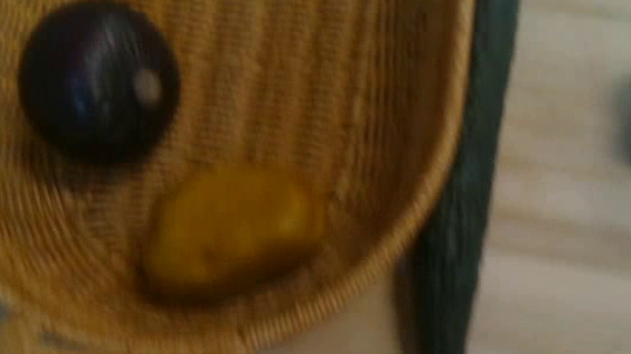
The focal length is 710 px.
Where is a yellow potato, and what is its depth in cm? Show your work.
Pixel: (238, 225)
Opposite edges: (144, 257), (322, 198)
Size in pixels = sqrt((322 - 144)**2 + (257 - 198)**2) = 188 px
True size ~ 9.0 cm
Distance = focal length * true size / size in pixels = 710 * 9.0 / 188 = 34.0 cm
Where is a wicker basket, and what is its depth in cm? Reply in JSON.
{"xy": [334, 87], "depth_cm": 39.6}
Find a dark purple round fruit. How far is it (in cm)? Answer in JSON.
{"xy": [97, 70], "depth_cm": 33.5}
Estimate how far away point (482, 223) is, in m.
0.35
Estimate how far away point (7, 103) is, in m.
0.40
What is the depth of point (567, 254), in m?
0.36
